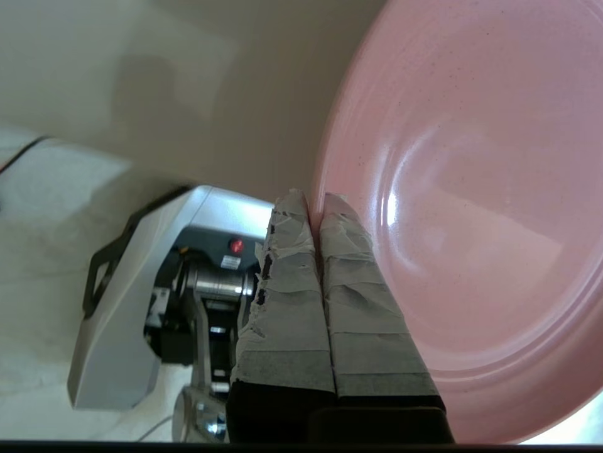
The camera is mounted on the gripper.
How far does the camera sit from the spot at pixel (x=571, y=296), in millimeters? Just the number.

203

depth of the spot at pixel (x=7, y=295) relative to the spot at pixel (x=500, y=46), how much more
Report lengths in millimeters. Just the number.

821

More than 530 mm between the camera and the spot at pixel (x=41, y=185)? Reply YES or NO.

YES

distance from the spot at pixel (x=500, y=46) to the spot at pixel (x=438, y=366), in millimeters? Just the number.

135

